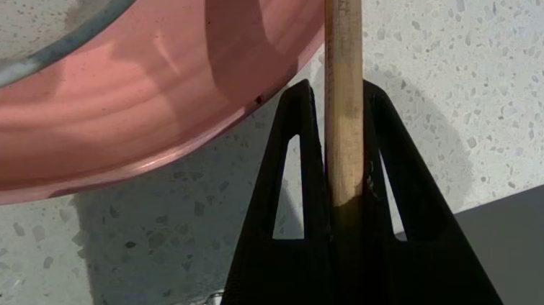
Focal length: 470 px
Estimate the distance between the camera and the point at (x=452, y=113). Report lengths in millimetres. Roughly is fine. Just the number. Answer: 185
For this image, is the point at (x=220, y=221) less than 320 millimeters away from the camera? Answer: yes
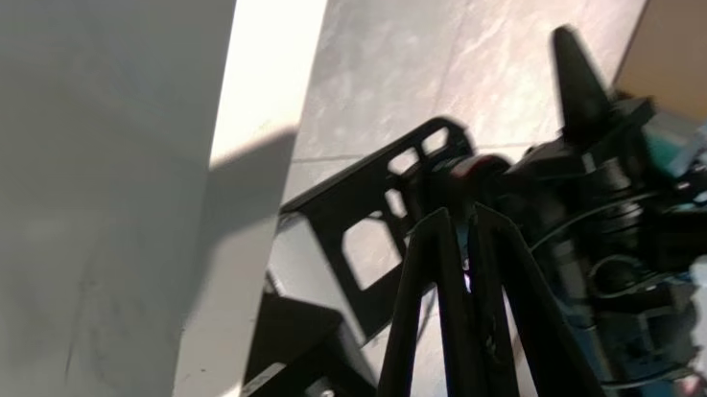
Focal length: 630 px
Estimate the distance between the camera and the point at (x=705, y=212). Report lengths in millimetres. Roughly is fine. Just the number. Answer: 420
For this image, is the point at (x=670, y=320) less than 200 millimeters away from the camera? Answer: no
